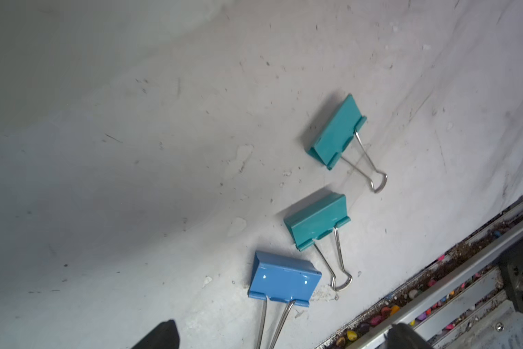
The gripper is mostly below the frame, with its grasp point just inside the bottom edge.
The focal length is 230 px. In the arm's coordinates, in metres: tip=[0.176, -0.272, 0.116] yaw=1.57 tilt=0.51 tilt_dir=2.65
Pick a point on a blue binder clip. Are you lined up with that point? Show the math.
Blue binder clip: pixel (284, 278)
Spot straight below the gripper: (259, 274)
Offset right in the picture ~ 0.019 m
Offset up in the picture ~ -0.004 m
Picture right, in the arm's axes = (cos(yaw), sin(yaw)) = (cos(1.57), sin(1.57)) = (0.001, 1.000)
Picture up, in the arm's axes = (-sin(yaw), cos(yaw)) = (-1.000, 0.001)
Move = offset right * picture right + offset up * picture up = 0.019 * (0.001, 1.000) + (-0.004) * (-1.000, 0.001) = (0.004, 0.019) m
Goal = tip + move = (0.176, -0.272) + (0.004, 0.019) = (0.180, -0.253) m
Length of the move = sqrt(0.004**2 + 0.019**2) = 0.019 m
Lined up (within 0.02 m)? 0.019 < 0.02, so yes
